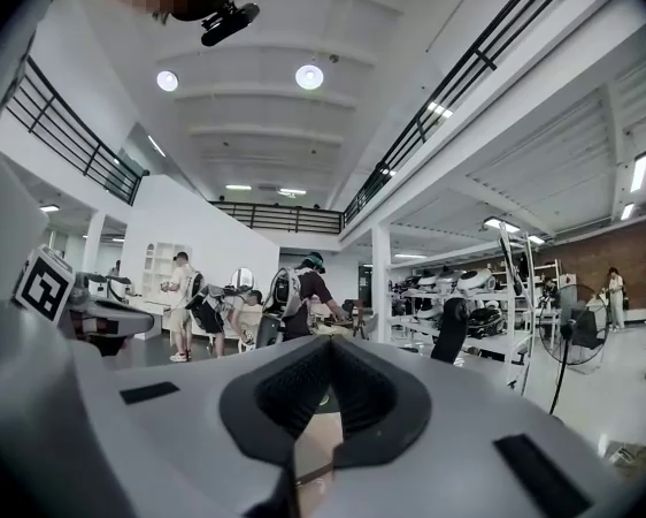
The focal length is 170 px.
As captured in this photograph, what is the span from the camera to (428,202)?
8.351ft

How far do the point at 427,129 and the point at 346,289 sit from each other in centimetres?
535.5

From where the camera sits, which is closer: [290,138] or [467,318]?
[467,318]

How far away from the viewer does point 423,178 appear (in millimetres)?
1760

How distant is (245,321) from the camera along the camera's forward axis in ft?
9.608

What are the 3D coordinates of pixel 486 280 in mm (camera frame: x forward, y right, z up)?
(1289, 1577, -224)

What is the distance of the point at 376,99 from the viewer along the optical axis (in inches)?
126.22

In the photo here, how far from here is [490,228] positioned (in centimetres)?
235.5

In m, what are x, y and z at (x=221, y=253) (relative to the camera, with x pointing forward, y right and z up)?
(3.341, -2.102, 0.093)

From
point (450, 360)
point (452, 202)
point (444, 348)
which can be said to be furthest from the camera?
point (452, 202)

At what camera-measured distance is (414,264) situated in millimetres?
2138

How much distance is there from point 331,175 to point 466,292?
7.206 meters

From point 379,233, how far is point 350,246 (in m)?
1.981

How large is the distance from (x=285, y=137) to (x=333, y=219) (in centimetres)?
333.5

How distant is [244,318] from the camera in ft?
9.650

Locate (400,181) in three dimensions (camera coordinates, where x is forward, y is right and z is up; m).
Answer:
(2.099, 1.046, 1.050)

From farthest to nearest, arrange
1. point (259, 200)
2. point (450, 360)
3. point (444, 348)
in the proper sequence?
point (259, 200), point (444, 348), point (450, 360)

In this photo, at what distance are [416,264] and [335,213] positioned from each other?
3.950 m

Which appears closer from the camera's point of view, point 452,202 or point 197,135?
point 452,202

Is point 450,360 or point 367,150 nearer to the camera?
point 450,360

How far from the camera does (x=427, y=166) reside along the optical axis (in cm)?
167.2

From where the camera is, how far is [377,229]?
9.792 ft

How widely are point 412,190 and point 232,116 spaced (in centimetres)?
574.4
